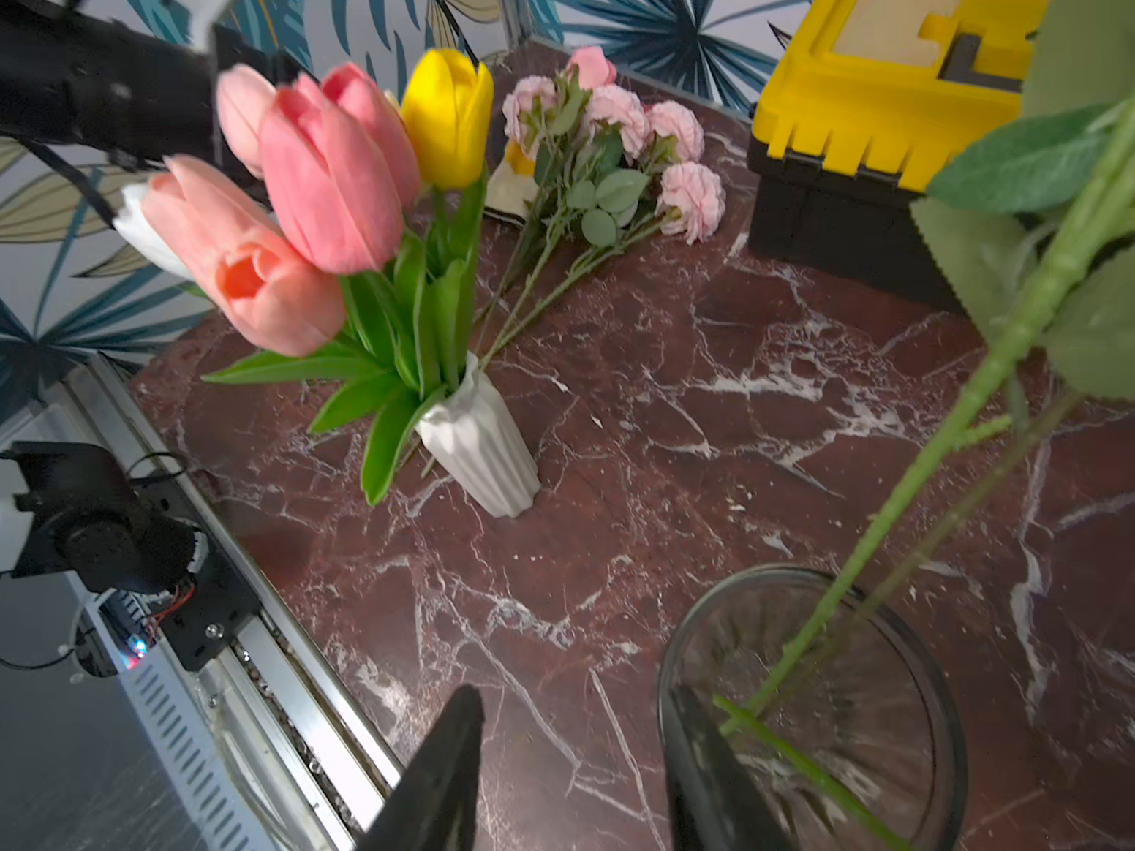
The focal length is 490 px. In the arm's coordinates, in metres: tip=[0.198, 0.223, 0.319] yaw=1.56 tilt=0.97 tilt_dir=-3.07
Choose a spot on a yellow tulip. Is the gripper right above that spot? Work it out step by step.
Yellow tulip: at (445, 111)
Where the gripper would land: (618, 717)
Offset right in the image ~ -0.046 m
Offset up in the image ~ 0.180 m
Image right, in the arm's axes = (cos(yaw), sin(yaw)) = (cos(1.56), sin(1.56)) = (0.011, 1.000)
Image up, in the arm's axes = (-sin(yaw), cos(yaw)) = (-1.000, 0.011)
Move = offset right * image right + offset up * image up = -0.046 * (0.011, 1.000) + 0.180 * (-1.000, 0.011) = (-0.181, -0.044) m
Target = tip + move = (0.198, 0.223) + (-0.181, -0.044) = (0.017, 0.179) m
Length of the move = sqrt((-0.181)**2 + (-0.044)**2) = 0.186 m
Lined up (within 0.02 m)? 0.186 >= 0.02, so no
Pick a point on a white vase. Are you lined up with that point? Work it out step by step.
White vase: at (470, 433)
Where the gripper would land: (618, 717)
Offset right in the image ~ -0.083 m
Offset up in the image ~ 0.144 m
Image right, in the arm's axes = (cos(yaw), sin(yaw)) = (cos(1.56), sin(1.56)) = (0.011, 1.000)
Image up, in the arm's axes = (-sin(yaw), cos(yaw)) = (-1.000, 0.011)
Move = offset right * image right + offset up * image up = -0.083 * (0.011, 1.000) + 0.144 * (-1.000, 0.011) = (-0.145, -0.081) m
Target = tip + move = (0.198, 0.223) + (-0.145, -0.081) = (0.053, 0.142) m
Length of the move = sqrt((-0.145)**2 + (-0.081)**2) = 0.166 m
Lined up (within 0.02 m)? 0.166 >= 0.02, so no
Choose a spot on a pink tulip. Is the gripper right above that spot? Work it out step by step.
Pink tulip: at (280, 300)
Where the gripper would land: (618, 717)
Offset right in the image ~ -0.087 m
Offset up in the image ~ 0.100 m
Image right, in the arm's axes = (cos(yaw), sin(yaw)) = (cos(1.56), sin(1.56)) = (0.011, 1.000)
Image up, in the arm's axes = (-sin(yaw), cos(yaw)) = (-1.000, 0.011)
Move = offset right * image right + offset up * image up = -0.087 * (0.011, 1.000) + 0.100 * (-1.000, 0.011) = (-0.101, -0.086) m
Target = tip + move = (0.198, 0.223) + (-0.101, -0.086) = (0.097, 0.137) m
Length of the move = sqrt((-0.101)**2 + (-0.086)**2) = 0.133 m
Lined up (within 0.02 m)? 0.133 >= 0.02, so no
